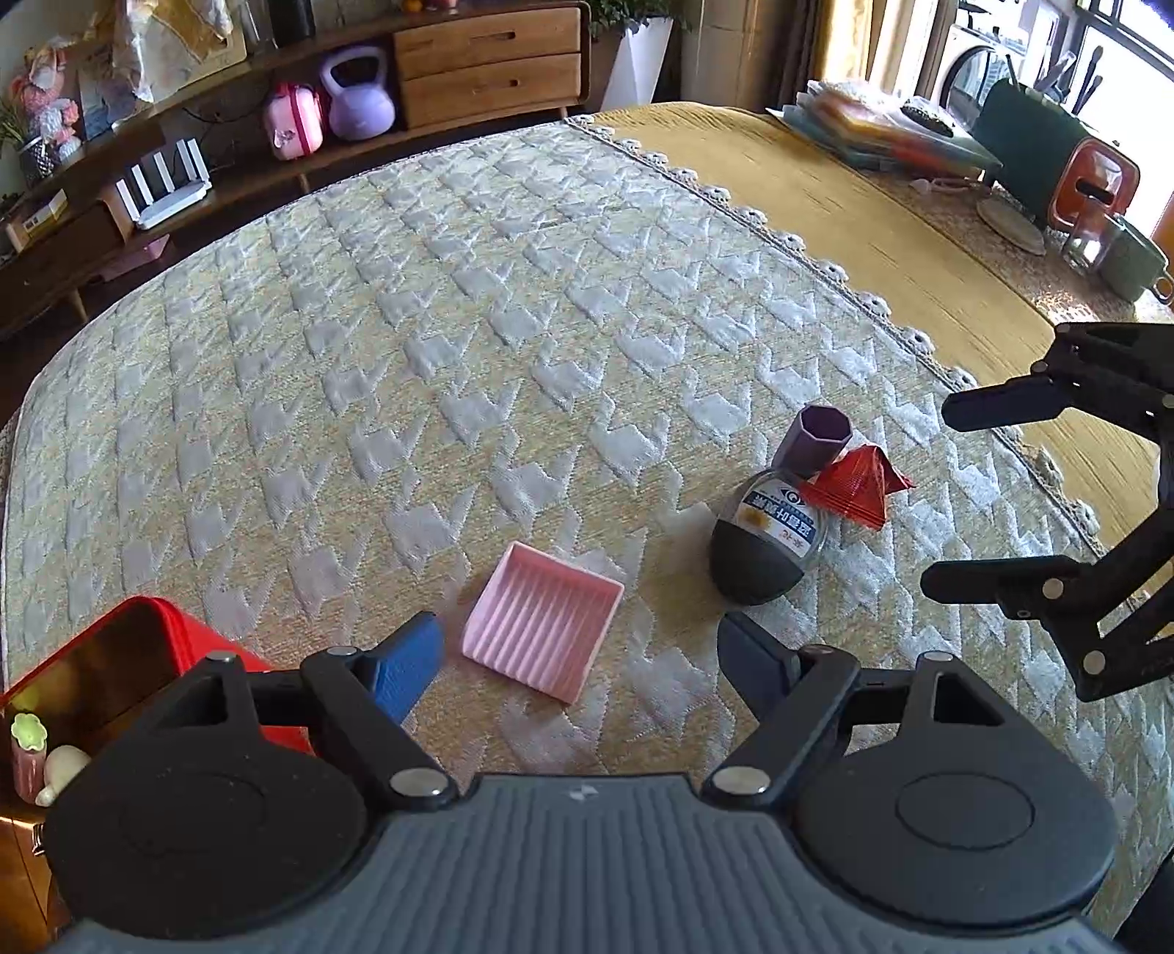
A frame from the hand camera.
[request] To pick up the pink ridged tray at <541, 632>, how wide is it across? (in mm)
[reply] ~44 millimeters
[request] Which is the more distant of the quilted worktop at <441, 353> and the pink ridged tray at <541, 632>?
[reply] The quilted worktop
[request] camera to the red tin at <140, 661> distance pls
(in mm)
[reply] ~131 millimeters
